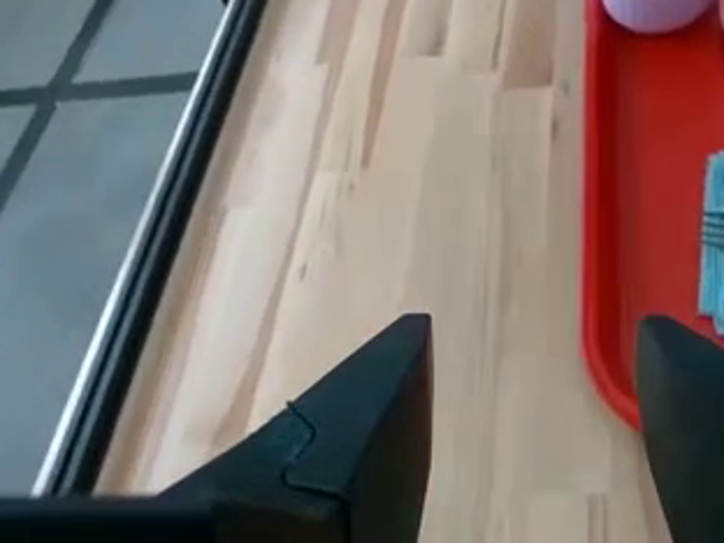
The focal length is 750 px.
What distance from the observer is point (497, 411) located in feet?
1.410

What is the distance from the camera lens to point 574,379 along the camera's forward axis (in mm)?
422

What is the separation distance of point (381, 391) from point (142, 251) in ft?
1.720

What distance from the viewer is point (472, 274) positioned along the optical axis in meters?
0.482

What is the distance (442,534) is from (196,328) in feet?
0.746

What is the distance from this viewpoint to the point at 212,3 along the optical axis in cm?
223.2

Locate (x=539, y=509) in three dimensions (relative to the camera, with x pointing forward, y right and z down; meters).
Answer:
(0.394, 0.094, 0.125)

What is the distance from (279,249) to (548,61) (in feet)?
0.806

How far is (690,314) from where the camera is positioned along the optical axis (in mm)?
412

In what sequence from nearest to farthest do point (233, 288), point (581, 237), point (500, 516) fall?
point (500, 516)
point (581, 237)
point (233, 288)

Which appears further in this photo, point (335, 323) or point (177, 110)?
point (177, 110)

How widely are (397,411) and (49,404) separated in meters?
1.733

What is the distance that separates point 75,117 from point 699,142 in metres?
1.981

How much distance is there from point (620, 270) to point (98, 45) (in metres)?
2.177

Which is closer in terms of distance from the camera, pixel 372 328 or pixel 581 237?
pixel 581 237

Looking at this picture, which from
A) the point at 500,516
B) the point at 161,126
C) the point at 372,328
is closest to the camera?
the point at 500,516

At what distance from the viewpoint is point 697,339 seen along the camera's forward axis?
9.0 centimetres

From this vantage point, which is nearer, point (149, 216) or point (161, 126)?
point (149, 216)

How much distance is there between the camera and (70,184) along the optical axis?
6.587 feet

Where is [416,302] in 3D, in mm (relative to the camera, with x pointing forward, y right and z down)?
(486, 36, 20)

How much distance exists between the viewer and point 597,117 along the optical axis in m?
0.486

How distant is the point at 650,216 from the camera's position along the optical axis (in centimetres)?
45.1

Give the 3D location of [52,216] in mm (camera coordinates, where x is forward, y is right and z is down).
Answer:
(1968, -750, -138)
